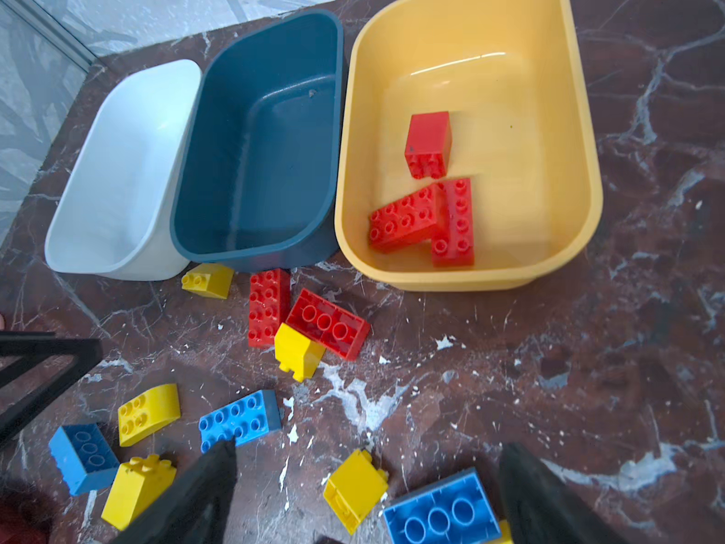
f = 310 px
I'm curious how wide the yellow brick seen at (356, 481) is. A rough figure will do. 42 mm
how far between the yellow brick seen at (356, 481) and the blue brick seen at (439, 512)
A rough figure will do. 55 mm
